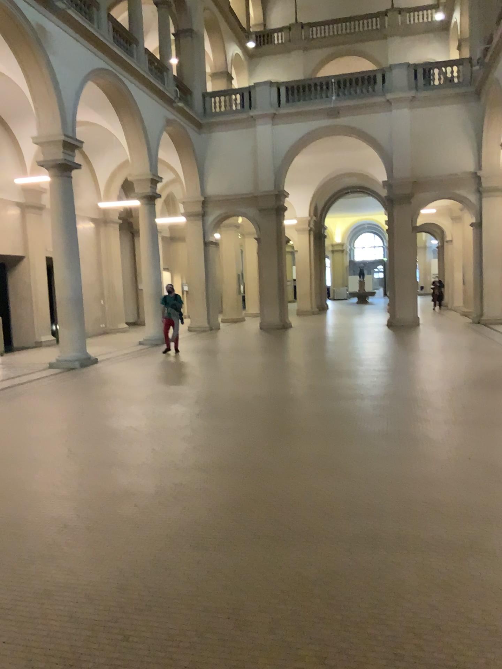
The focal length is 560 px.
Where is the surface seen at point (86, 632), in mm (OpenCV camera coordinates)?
(-742, 1385, 2529)

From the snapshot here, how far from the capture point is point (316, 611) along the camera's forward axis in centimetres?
260

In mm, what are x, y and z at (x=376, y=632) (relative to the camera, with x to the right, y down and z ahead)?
(554, 1336, 2438)

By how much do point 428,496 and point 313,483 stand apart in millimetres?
838

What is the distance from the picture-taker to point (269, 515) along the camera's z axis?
370cm

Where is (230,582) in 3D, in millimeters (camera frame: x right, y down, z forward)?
(-102, 1321, 2879)

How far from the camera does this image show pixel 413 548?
3.16m

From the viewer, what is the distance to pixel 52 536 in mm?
3531

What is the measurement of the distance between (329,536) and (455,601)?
0.87 metres

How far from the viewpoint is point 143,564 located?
311 centimetres

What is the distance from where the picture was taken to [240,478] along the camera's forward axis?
4414 millimetres

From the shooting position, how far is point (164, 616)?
262cm

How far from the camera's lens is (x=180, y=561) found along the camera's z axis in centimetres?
312

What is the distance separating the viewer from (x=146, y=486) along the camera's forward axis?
14.2ft
